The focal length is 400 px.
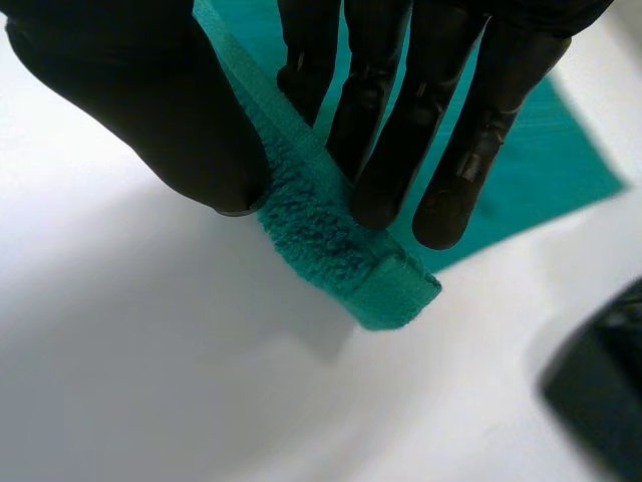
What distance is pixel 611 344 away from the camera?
0.254 metres

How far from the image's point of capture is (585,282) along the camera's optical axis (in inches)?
10.64

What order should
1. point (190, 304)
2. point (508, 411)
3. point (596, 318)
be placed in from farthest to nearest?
point (596, 318), point (508, 411), point (190, 304)

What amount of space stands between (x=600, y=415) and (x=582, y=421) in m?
0.017

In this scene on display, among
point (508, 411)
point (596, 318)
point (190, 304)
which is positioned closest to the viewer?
point (190, 304)

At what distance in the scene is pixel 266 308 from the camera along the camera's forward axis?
172 mm

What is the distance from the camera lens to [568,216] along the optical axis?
290mm

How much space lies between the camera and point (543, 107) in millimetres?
331

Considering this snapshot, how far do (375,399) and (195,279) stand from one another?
3.77 inches

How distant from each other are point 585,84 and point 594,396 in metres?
0.309

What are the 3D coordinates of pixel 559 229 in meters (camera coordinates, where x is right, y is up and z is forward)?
(0.172, 0.006, 0.280)

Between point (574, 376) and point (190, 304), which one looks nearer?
point (190, 304)

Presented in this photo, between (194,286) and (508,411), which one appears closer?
(194,286)

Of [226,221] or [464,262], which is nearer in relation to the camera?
[226,221]

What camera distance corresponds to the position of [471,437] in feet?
0.621

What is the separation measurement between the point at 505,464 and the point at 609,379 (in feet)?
0.344

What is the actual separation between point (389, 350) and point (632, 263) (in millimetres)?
242

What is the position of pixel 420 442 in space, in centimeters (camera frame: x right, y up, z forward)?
(4.7, -9.3, 17.9)

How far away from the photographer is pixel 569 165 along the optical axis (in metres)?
0.316

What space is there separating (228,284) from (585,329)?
0.750 feet

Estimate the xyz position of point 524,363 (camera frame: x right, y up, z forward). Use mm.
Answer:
(116, -70, 221)

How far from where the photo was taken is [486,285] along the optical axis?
229mm

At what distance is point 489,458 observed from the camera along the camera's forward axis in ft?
0.623
